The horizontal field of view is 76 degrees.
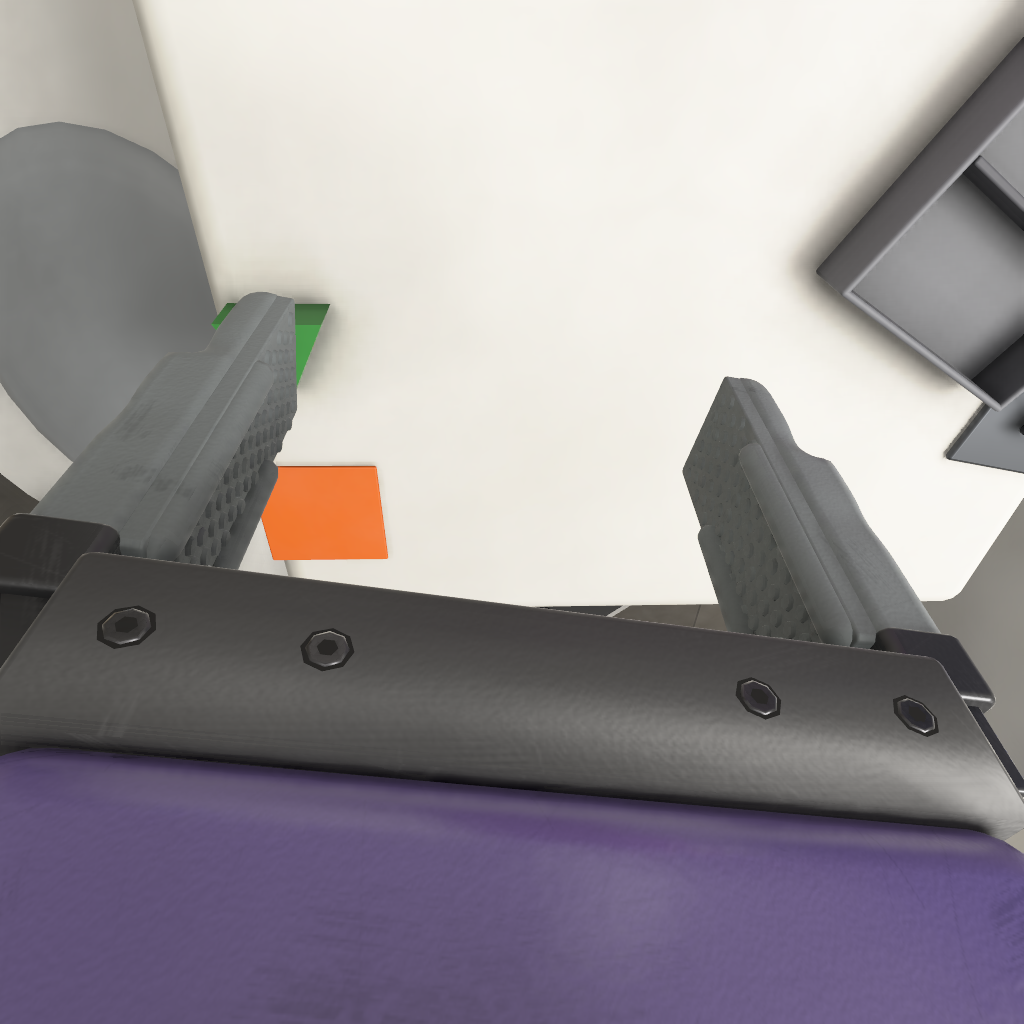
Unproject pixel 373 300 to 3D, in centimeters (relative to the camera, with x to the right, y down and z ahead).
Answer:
(-5.5, -8.4, 25.8)

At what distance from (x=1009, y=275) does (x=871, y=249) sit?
74 millimetres

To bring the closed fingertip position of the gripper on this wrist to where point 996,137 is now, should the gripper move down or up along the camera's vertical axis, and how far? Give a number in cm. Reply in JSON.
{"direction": "up", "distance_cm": 10.3}

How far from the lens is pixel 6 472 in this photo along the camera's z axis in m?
0.68

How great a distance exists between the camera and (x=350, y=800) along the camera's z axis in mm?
51

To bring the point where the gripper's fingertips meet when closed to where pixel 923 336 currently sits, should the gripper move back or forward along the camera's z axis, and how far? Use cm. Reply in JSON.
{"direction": "forward", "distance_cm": 12.4}

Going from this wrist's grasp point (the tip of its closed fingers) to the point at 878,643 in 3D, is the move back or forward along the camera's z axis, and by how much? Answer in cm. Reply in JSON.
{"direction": "back", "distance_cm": 6.0}

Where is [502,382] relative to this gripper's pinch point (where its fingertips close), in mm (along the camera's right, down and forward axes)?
(-3, -29, 133)

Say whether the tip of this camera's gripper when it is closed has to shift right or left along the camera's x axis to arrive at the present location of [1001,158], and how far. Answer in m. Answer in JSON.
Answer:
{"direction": "right", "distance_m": 0.175}

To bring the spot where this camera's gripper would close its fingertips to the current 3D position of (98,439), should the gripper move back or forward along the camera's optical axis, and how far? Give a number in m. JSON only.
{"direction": "back", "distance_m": 0.060}

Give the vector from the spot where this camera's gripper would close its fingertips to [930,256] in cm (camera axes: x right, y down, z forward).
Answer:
(16.3, -7.1, 10.2)

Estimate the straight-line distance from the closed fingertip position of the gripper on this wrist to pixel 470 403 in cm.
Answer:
14.1

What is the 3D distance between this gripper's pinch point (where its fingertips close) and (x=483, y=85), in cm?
12.9

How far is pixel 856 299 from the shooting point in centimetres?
24.0

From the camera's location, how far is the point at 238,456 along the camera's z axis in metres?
0.11

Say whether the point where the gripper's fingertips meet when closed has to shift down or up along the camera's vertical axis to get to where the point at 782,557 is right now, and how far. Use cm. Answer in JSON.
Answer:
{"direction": "down", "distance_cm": 3.6}

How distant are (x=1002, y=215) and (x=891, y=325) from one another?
0.06 metres

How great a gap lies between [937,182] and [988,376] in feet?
0.34

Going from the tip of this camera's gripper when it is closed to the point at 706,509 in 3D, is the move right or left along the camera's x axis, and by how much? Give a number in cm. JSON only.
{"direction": "right", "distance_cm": 4.5}

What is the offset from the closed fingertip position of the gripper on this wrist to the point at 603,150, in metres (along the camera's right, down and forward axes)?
(0.033, -0.098, 0.077)
